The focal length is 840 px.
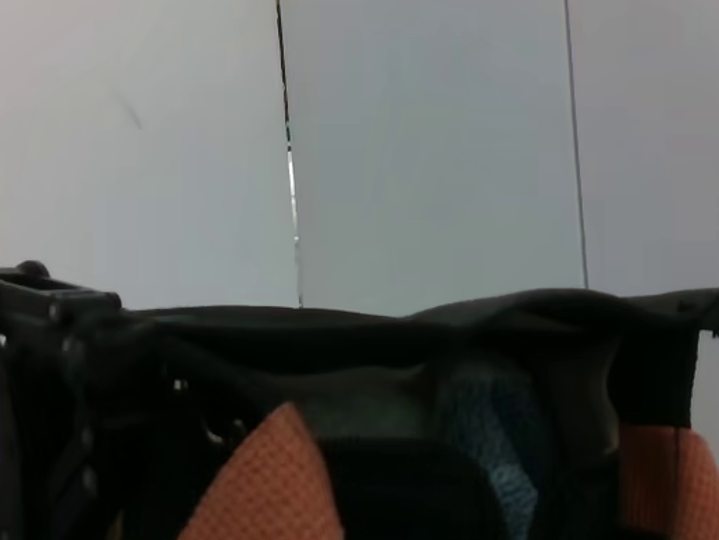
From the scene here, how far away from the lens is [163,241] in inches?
32.82

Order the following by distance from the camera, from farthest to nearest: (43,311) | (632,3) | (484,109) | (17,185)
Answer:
(17,185)
(484,109)
(632,3)
(43,311)

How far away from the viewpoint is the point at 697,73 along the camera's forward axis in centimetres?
49.9

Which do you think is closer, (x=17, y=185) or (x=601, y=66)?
(x=601, y=66)

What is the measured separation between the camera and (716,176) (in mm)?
494

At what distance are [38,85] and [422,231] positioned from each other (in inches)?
14.77

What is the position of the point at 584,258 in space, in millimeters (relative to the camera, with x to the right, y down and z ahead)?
(154, -8, 576)

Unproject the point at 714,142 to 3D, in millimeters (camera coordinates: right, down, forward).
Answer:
(207, -75, 494)

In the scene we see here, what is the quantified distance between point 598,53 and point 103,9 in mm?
481

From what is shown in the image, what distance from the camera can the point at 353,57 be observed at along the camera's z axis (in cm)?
77.8

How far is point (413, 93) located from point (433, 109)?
0.030 metres

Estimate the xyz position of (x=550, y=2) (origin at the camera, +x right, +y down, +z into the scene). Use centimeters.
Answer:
(13.2, -18.6, 58.4)

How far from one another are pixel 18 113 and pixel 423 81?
1.199 feet

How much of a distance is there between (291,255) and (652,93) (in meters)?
0.468

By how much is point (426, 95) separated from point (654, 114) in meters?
0.220

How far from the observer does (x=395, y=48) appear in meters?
0.726

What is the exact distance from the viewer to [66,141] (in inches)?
30.98

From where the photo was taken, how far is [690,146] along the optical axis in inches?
19.89

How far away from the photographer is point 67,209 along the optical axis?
30.99 inches

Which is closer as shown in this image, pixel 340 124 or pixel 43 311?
pixel 43 311

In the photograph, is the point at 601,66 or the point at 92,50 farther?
the point at 92,50

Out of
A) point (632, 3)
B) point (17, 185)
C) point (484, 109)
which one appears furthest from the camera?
point (17, 185)

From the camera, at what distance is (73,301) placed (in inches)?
6.83
